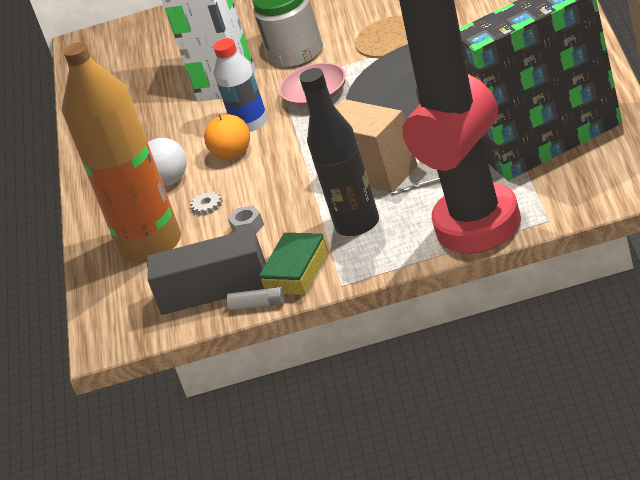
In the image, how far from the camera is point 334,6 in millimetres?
3206

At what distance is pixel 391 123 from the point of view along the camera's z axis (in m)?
2.75

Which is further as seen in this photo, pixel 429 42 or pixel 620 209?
pixel 620 209

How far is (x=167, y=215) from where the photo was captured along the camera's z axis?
2796 millimetres

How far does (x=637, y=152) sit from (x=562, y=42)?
175 mm

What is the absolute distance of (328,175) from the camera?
267.9cm

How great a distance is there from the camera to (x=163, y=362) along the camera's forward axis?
8.708ft

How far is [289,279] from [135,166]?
0.26 metres

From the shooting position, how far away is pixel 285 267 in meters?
2.67

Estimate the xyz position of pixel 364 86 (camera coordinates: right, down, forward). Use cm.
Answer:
(6.2, -21.5, 298.4)

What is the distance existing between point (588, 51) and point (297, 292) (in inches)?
18.82

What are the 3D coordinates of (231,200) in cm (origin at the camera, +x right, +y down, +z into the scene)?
(-11.9, -5.3, 286.9)

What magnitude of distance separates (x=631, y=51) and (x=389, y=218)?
1693mm

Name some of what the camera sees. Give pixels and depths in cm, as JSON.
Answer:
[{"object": "bottle", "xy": [337, 160], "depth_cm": 266.3}, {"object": "box", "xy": [542, 80], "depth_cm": 268.7}]

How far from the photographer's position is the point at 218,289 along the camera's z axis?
2.69 m

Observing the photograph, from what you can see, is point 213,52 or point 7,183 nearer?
point 213,52

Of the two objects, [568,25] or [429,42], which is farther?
[568,25]

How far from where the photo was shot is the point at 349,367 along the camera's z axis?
3.75m
